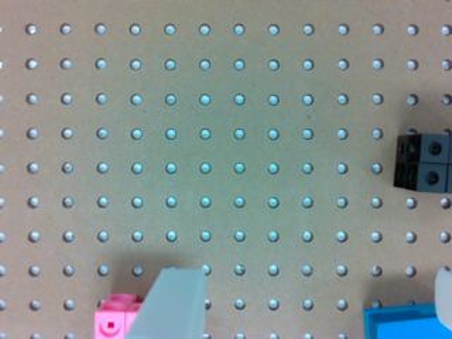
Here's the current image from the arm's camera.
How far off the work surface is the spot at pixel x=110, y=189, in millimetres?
0mm
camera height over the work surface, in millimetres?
321mm
